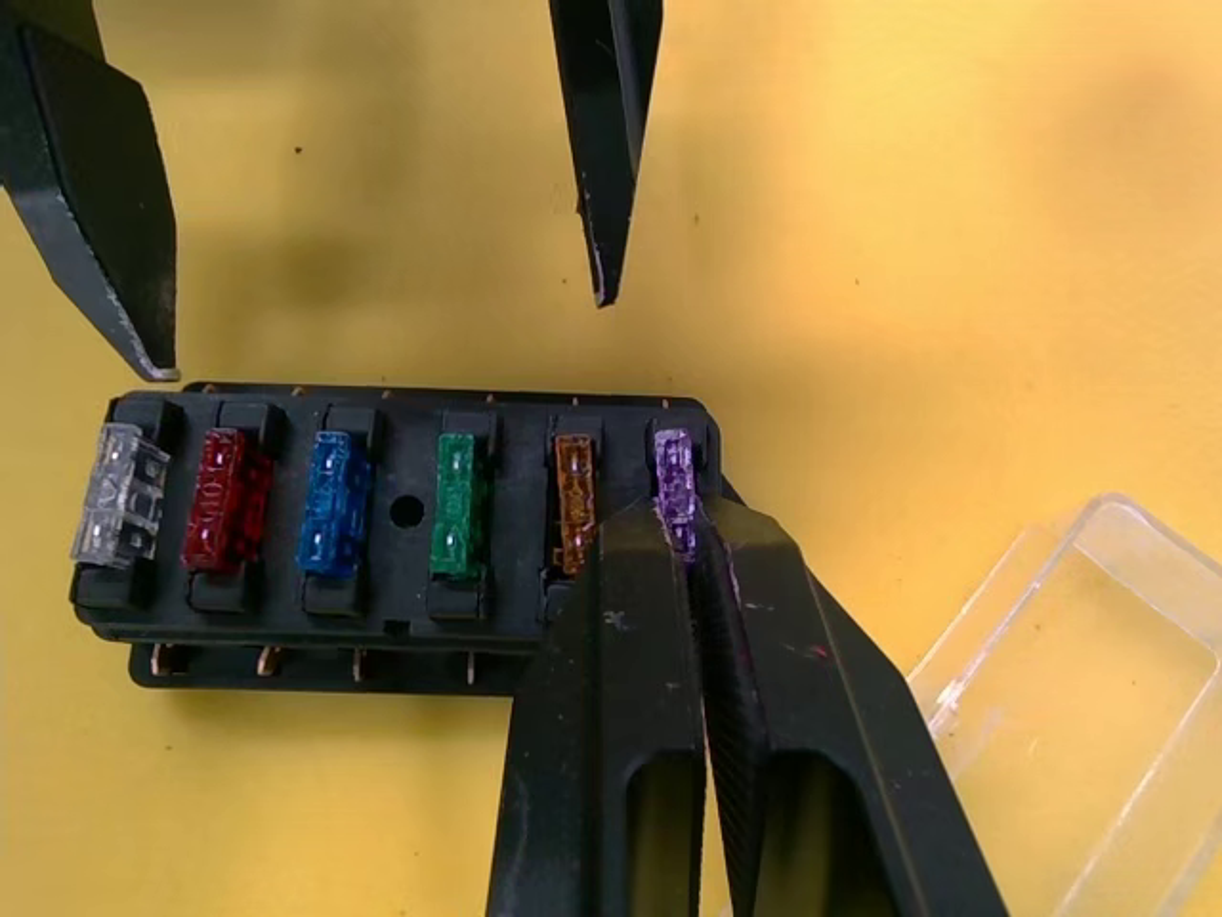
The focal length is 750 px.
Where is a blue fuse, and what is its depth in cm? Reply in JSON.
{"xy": [340, 478], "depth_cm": 10.4}
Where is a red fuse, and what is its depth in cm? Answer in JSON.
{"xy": [235, 472], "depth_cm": 10.3}
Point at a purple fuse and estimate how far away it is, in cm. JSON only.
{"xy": [673, 444], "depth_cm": 10.2}
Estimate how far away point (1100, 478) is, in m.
0.133
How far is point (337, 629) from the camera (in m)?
0.104
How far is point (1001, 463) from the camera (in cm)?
13.5
